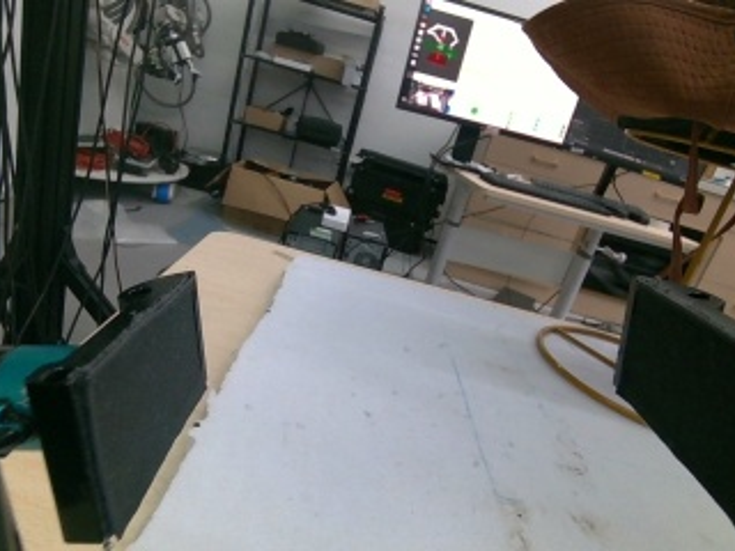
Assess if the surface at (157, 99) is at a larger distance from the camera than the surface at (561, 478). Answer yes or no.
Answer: yes
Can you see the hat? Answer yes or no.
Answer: yes
